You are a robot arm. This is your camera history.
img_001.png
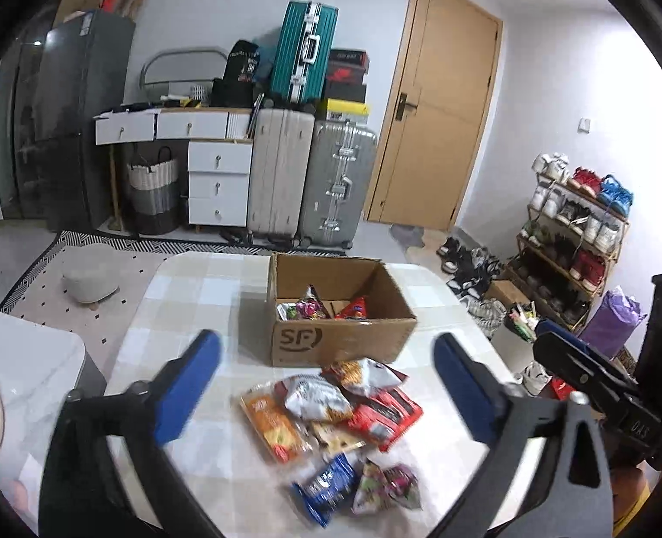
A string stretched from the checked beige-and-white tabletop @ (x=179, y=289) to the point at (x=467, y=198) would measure 2.66 meters.
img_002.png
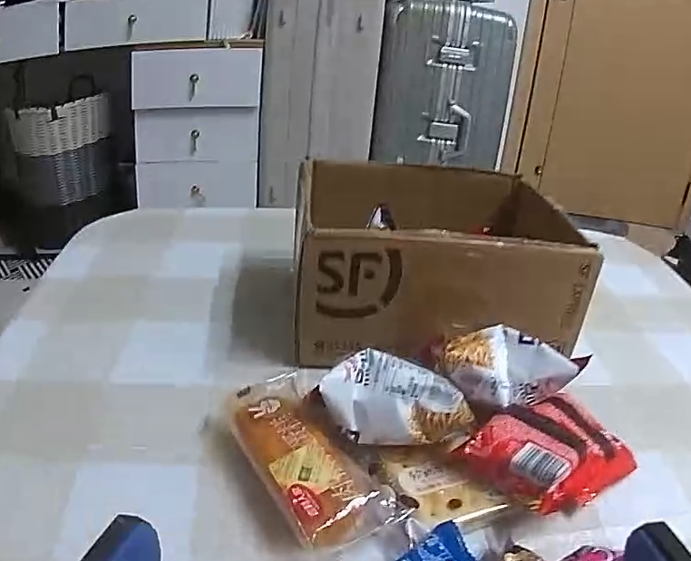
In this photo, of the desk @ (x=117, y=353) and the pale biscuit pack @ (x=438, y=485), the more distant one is the desk.
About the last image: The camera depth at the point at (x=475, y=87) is 1.46 meters.
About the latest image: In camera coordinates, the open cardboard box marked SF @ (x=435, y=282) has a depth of 0.37 meters.
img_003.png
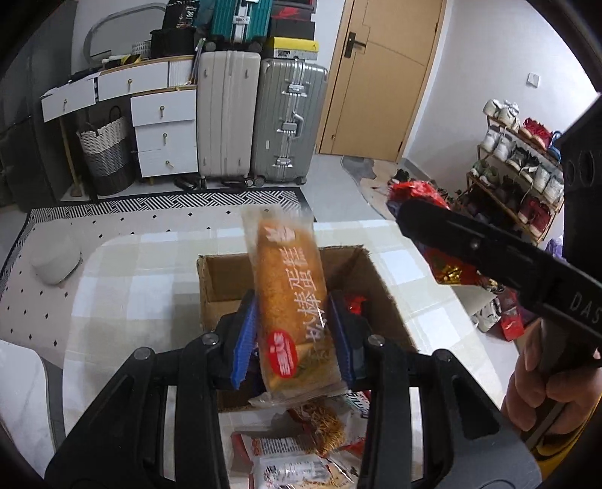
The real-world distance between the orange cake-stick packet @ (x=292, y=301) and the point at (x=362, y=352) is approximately 0.05 meters.
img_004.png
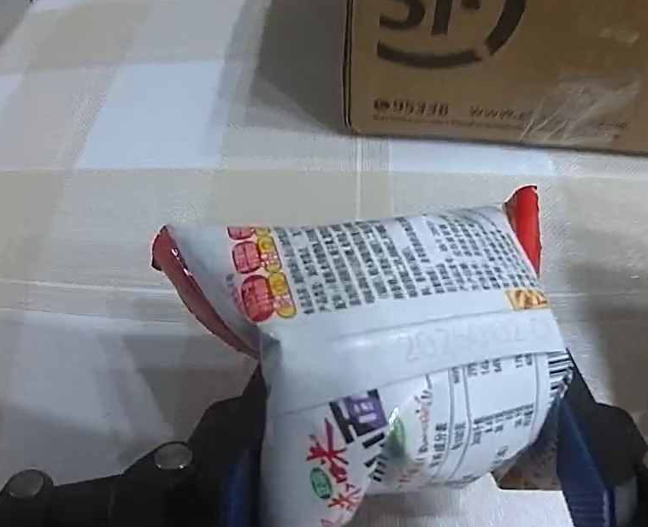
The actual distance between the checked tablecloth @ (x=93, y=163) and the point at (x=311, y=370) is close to 0.19 meters.
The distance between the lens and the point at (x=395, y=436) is 0.09 meters.
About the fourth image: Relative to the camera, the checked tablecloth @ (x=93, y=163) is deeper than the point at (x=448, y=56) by 0.05 meters.
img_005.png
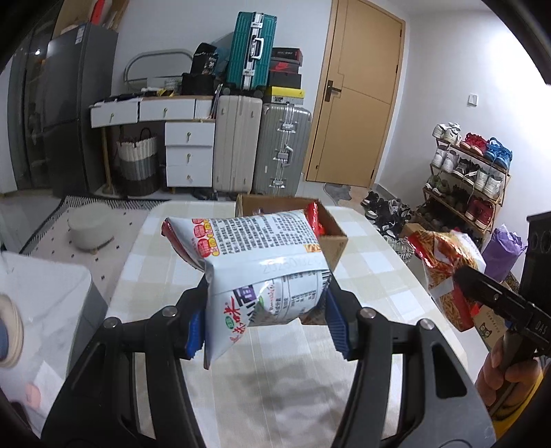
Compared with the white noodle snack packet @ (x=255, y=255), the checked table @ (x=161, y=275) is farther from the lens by 0.28 meters.
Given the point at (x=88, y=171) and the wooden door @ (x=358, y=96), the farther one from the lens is the wooden door @ (x=358, y=96).
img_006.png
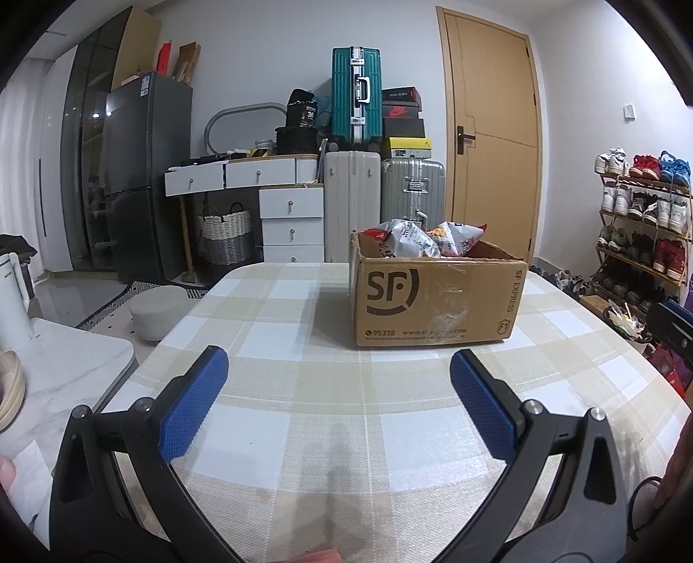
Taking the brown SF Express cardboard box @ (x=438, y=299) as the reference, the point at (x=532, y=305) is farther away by 0.11 meters.
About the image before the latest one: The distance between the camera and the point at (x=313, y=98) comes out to 1.83 meters.
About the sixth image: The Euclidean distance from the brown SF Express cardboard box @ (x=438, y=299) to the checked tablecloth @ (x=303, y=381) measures 0.16 meters.
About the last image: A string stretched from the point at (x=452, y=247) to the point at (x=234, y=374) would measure 0.31 meters.
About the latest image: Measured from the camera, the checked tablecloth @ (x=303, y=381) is 0.25 meters away.
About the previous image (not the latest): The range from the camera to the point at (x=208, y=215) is 0.59 meters.
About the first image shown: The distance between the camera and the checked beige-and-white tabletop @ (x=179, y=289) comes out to 0.47 meters.
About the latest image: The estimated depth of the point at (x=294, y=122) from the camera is 1.31 meters.
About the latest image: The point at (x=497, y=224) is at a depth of 2.00 meters.
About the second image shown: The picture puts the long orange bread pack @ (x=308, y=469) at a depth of 0.27 meters.
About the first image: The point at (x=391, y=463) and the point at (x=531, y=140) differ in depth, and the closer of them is the point at (x=391, y=463).
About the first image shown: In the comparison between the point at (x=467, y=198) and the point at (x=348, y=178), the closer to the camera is the point at (x=348, y=178).
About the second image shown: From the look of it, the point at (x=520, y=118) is 2.08 meters from the camera.
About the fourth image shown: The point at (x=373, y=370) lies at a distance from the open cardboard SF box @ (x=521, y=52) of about 0.15 meters.
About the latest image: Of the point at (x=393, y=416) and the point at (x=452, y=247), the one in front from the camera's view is the point at (x=393, y=416).
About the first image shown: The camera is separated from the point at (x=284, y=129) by 1.23 meters.
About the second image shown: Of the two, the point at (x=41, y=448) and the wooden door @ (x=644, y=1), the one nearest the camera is the point at (x=41, y=448).
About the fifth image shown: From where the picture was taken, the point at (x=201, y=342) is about 0.08 meters away.
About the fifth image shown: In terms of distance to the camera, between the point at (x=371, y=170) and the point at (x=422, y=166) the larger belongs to the point at (x=371, y=170).
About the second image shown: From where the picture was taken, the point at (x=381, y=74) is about 1.47 meters away.
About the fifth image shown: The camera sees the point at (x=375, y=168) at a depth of 2.44 meters.
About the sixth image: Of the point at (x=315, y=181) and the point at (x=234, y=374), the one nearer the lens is the point at (x=234, y=374).
